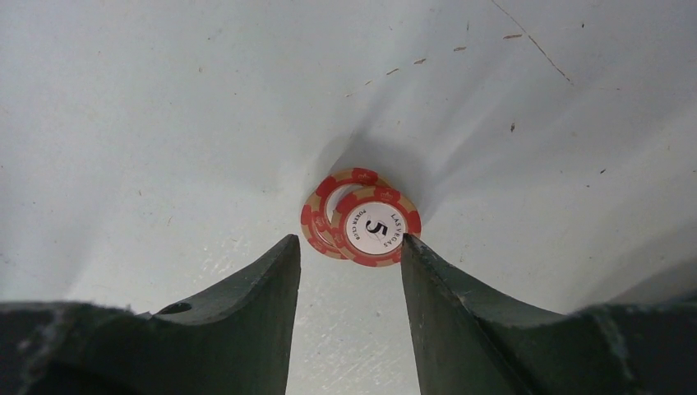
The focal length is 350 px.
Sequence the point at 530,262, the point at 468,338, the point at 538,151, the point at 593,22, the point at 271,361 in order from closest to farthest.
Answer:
the point at 468,338 < the point at 271,361 < the point at 593,22 < the point at 538,151 < the point at 530,262

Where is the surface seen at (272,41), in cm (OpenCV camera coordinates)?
(-3.1, -6.3, 14.0)

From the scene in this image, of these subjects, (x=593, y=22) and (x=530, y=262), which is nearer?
(x=593, y=22)

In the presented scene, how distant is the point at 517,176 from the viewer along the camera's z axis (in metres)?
0.153

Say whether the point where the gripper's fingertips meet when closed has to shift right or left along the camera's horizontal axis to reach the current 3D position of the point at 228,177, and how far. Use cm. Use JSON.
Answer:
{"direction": "left", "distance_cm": 5.8}

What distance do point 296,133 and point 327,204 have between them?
0.034 metres

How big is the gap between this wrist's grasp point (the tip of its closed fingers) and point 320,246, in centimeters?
2.8

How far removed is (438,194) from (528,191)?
0.129ft

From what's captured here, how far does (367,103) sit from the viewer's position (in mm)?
147

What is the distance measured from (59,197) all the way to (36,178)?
1.3cm

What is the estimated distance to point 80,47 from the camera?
0.149 meters

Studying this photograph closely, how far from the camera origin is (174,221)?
0.181 meters

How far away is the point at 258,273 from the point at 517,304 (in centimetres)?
6.5

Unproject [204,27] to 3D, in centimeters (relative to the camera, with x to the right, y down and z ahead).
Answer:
(-5.9, -6.9, 14.1)

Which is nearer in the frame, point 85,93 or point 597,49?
point 597,49

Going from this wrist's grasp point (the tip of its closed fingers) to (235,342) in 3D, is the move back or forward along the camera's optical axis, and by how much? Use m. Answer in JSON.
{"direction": "back", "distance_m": 0.085}

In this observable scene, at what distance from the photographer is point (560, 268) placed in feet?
0.558

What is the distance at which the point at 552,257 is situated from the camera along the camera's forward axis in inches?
6.61

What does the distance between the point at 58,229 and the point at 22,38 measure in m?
0.097

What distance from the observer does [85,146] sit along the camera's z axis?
0.168 m

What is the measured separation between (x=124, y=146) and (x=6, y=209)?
0.088 m

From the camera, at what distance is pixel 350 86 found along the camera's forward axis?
14.5 cm

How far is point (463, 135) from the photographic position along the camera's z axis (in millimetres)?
148

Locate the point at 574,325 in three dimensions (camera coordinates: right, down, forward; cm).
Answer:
(2.5, 1.4, 3.9)

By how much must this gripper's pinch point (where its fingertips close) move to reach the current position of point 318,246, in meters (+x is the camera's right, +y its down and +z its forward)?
(-0.016, 0.006, 0.024)

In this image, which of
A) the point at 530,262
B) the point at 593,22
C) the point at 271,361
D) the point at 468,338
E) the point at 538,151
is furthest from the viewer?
the point at 530,262
